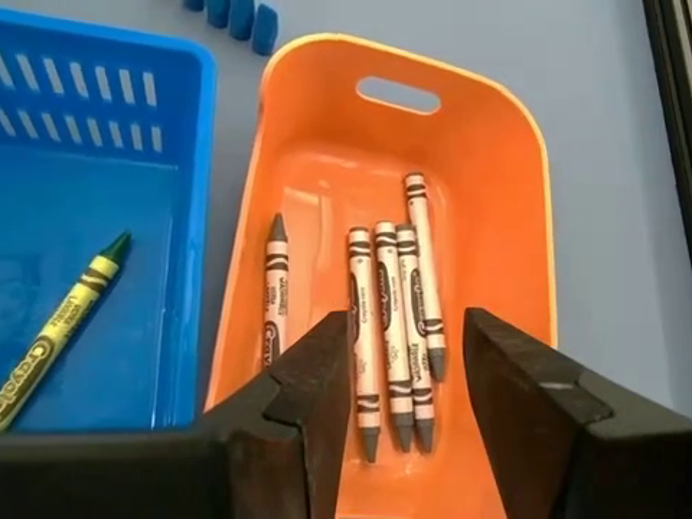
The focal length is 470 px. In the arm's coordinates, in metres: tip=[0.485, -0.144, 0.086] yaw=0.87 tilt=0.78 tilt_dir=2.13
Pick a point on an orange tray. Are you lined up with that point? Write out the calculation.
Orange tray: pixel (506, 202)
Going straight down, the gripper lands at: (327, 382)
Gap right in the picture ≈ 0.058 m
Gap up in the picture ≈ 0.065 m
Picture right, in the arm's axes = (cos(yaw), sin(yaw)) = (cos(0.87), sin(0.87)) = (0.645, 0.764)
Picture up, in the arm's axes = (-sin(yaw), cos(yaw)) = (-0.764, 0.645)
Move = gap right * picture right + gap up * picture up = 0.058 * (0.645, 0.764) + 0.065 * (-0.764, 0.645) = (-0.012, 0.086) m
New position = tip + move = (0.485, -0.144) + (-0.012, 0.086) = (0.473, -0.058) m
Distance to move = sqrt((-0.012)^2 + 0.086^2) = 0.087 m
Lined up (within 0.02 m)? 0.087 >= 0.02, so no
